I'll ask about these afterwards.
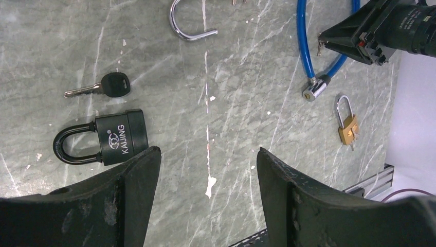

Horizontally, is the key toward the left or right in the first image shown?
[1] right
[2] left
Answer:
[2] left
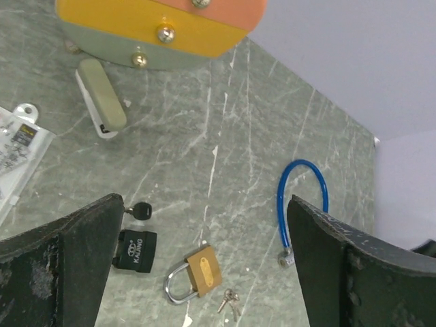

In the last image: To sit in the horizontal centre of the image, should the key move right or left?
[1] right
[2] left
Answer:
[1] right
